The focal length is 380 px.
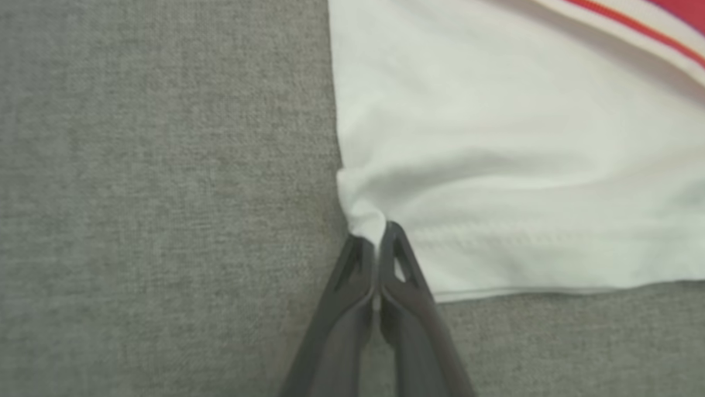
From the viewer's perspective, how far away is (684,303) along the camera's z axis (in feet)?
0.347

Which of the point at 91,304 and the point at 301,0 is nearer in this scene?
the point at 91,304

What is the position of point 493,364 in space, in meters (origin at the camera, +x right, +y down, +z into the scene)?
(0.037, 0.044, 0.097)

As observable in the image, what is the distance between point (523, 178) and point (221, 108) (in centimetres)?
8.5

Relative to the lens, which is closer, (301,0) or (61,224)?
(61,224)

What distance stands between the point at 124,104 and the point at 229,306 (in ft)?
0.191

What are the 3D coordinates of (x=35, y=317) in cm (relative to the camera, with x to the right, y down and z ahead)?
(-7.2, 2.7, 8.5)

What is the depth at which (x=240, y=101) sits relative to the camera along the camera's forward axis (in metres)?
0.102

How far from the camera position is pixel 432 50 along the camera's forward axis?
110 mm

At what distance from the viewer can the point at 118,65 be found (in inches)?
3.98

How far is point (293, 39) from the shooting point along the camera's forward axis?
10.9 cm

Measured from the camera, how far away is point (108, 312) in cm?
8.7

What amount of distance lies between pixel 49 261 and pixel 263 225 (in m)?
0.049

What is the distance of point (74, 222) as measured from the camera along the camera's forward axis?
9.0 cm

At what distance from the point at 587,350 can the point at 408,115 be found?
0.082 meters

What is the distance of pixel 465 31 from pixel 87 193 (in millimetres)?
110

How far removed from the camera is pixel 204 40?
0.106 meters

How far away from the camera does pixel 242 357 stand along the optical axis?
89 mm

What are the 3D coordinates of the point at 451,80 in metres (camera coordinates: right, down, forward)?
(0.028, -0.034, 0.108)

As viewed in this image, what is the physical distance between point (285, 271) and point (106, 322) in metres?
0.042
